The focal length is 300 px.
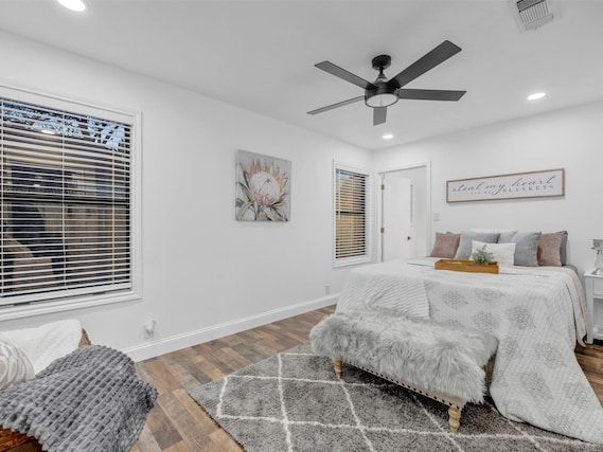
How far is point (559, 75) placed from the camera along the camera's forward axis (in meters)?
2.53

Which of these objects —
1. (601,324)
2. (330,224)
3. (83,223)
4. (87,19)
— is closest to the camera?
(87,19)

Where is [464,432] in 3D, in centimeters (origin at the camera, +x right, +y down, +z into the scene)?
(92, 117, 166)

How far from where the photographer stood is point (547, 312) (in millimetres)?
1765

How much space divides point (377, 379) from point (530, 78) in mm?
2876

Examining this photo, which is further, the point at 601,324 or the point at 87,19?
the point at 601,324

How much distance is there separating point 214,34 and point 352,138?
2692mm

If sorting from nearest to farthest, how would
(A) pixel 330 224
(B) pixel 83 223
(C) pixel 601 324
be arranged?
1. (B) pixel 83 223
2. (C) pixel 601 324
3. (A) pixel 330 224

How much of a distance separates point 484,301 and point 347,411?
118 centimetres

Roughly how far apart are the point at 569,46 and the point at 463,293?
1.95m

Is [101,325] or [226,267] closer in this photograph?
[101,325]

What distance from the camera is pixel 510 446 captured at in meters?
1.55

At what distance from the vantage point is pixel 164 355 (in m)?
2.73

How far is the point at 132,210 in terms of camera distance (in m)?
2.60

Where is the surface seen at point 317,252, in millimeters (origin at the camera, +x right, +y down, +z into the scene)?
(231, 377, 4211)

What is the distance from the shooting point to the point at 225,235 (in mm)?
3200

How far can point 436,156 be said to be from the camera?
4291mm

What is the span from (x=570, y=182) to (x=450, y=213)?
1290mm

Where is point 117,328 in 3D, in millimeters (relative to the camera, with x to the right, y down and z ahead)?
(-1543, 862, 2513)

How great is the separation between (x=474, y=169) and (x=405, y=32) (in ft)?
8.46

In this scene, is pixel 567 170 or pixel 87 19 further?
pixel 567 170

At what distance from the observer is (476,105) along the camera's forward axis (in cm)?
317

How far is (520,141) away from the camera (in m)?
3.55
